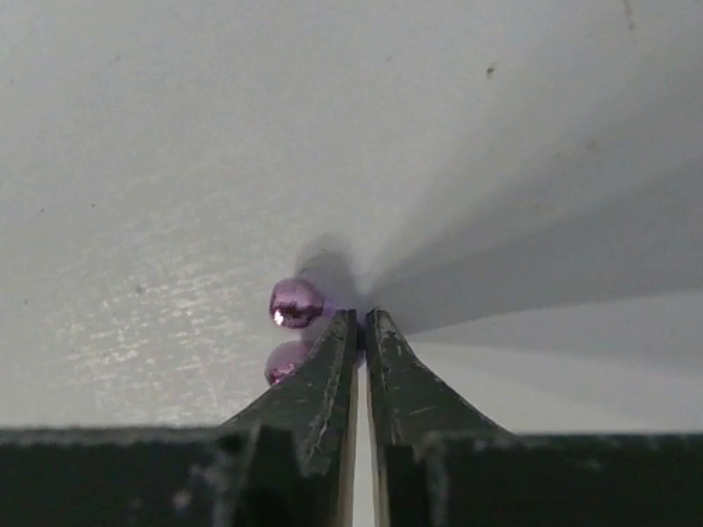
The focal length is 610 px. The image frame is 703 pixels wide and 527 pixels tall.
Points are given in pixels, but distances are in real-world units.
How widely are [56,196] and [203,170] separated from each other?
5.1cm

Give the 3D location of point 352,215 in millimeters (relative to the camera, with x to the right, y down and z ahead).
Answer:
(0, -11, 141)

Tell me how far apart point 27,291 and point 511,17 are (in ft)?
0.541

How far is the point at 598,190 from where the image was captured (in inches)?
4.70

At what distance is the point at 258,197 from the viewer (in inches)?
5.85

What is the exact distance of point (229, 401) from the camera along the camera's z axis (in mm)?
181

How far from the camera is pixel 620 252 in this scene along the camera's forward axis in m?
0.123

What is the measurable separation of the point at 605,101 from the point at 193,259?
0.355 feet

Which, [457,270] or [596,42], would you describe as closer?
[596,42]

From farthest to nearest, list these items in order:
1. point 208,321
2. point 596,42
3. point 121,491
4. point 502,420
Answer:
point 208,321, point 502,420, point 596,42, point 121,491

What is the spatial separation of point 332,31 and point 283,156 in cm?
3.1

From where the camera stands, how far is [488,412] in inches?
5.91

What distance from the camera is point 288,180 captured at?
14.4cm

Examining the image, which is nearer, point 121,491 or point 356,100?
point 121,491

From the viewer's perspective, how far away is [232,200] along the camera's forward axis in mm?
152

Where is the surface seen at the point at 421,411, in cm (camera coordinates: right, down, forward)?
(1.0, 2.0, 8.4)

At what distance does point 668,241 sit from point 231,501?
112mm

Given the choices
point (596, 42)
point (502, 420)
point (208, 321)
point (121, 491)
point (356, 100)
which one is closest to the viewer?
point (121, 491)

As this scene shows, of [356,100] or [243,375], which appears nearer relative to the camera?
[356,100]

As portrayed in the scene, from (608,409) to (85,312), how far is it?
5.93 inches

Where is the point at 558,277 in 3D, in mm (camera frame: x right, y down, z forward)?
(45, 3, 130)

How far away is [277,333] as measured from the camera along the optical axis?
0.537ft

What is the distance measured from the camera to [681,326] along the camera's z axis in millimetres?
125
